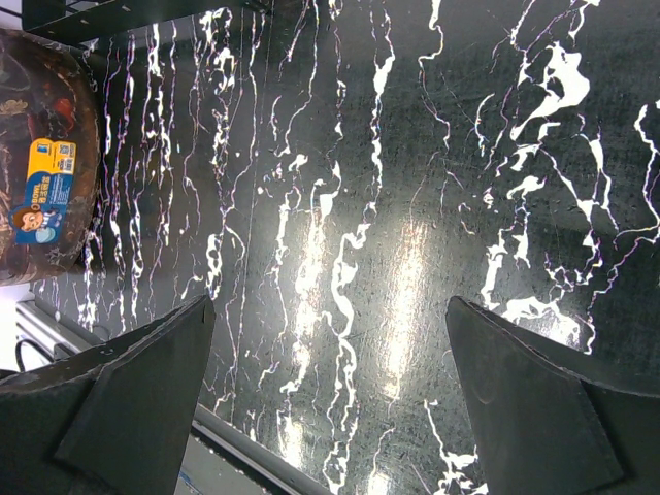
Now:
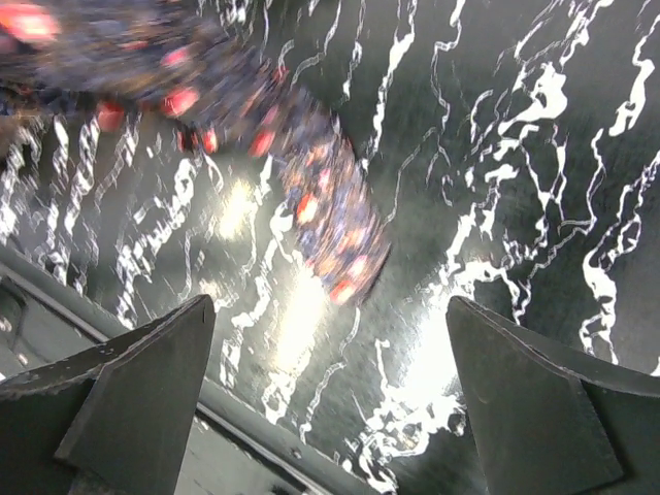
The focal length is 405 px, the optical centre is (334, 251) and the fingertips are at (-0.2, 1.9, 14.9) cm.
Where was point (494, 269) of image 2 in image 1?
[542, 304]
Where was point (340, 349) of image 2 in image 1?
[388, 412]
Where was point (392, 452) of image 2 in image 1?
out of view
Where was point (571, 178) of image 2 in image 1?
[617, 176]
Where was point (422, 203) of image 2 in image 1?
[441, 238]
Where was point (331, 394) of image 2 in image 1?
[387, 462]
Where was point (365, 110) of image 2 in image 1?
[362, 150]
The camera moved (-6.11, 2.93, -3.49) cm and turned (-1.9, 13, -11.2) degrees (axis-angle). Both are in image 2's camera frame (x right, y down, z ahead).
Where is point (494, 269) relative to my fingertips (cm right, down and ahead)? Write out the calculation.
Match in image 1: (542, 304)
Lens distortion: small
With the camera's turn undone = (542, 304) rotated by (1.9, -13, 11.2) degrees = (425, 314)
Shift in x = 425 - 494 = -69 px
Pixels from centre = 425 - 334 = 91 px
Depth = (focal length * move right - pixels from centre * move ahead) / shift = (405 * (-6.11) - 91 * (-3.49)) / (-69) = (-2474.55 - (-317.59)) / (-69) = -2156.96 / (-69) = 31.3 cm
Right of the camera = (x - centre x) * depth / focal length = (494 - 334) * 31.3 / 405 = 12.4 cm
Down from the camera = (y - centre y) * depth / focal length = (269 - 251) * 31.3 / 405 = 1.4 cm
Offset = (right, down, depth) - fingertips = (12.4, 1.4, 31.3) - (-0.2, 1.9, 14.9) = (12.6, -0.5, 16.4) cm
Between the fingers? no
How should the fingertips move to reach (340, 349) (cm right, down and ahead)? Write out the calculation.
Match in image 1: (388, 412)
Lens distortion: small
With the camera's turn undone = (388, 412) rotated by (1.9, -13, 11.2) degrees = (265, 396)
Shift in x = 265 - 340 = -75 px
Pixels from centre = 265 - 334 = -69 px
Depth = (focal length * move right - pixels from centre * move ahead) / shift = (405 * (-6.11) - (-69) * (-3.49)) / (-75) = (-2474.55 - 240.81) / (-75) = -2715.36 / (-75) = 36.2 cm
Right of the camera = (x - centre x) * depth / focal length = (340 - 334) * 36.2 / 405 = 0.5 cm
Down from the camera = (y - centre y) * depth / focal length = (349 - 251) * 36.2 / 405 = 8.8 cm
Offset = (right, down, depth) - fingertips = (0.5, 8.8, 36.2) - (-0.2, 1.9, 14.9) = (0.7, 6.9, 21.3) cm
Between the fingers? no
